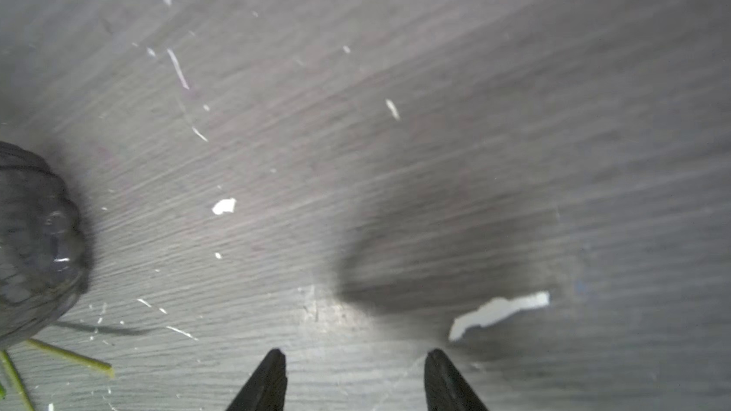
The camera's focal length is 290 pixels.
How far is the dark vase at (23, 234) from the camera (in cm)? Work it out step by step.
Actual span: about 9.2 cm
Edge pixels: (23, 150), (23, 339)
Apparent span = 339 - 150 = 189 px
Distance = focal length * actual span / apparent span = 290 * 9.2 / 189 = 14.1 cm
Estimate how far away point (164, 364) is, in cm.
15.8
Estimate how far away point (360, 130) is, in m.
0.100
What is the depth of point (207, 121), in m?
0.121
